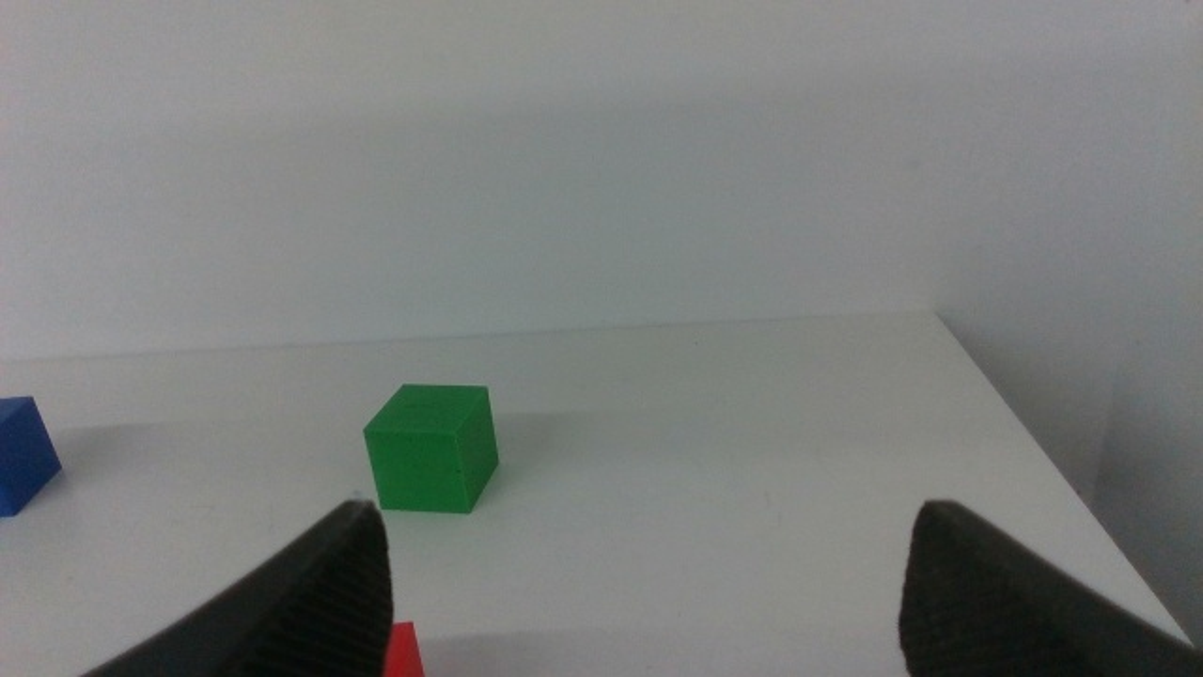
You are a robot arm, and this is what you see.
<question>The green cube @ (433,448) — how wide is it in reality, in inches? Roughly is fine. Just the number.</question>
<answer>3</answer>
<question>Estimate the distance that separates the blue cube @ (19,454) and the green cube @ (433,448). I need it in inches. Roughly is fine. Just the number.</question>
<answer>10</answer>
